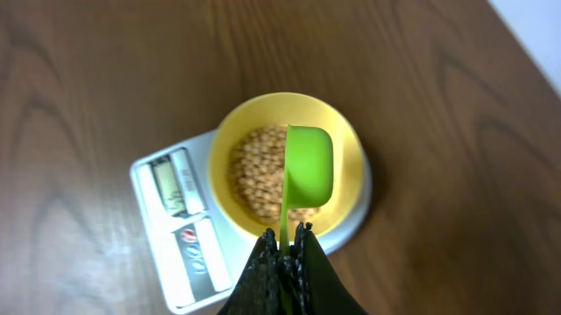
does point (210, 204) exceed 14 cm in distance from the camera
yes
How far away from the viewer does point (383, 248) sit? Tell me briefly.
28.2 cm or so.
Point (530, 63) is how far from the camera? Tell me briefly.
Roughly 34.3 cm.
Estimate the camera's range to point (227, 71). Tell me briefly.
Looks like 33.0 cm.
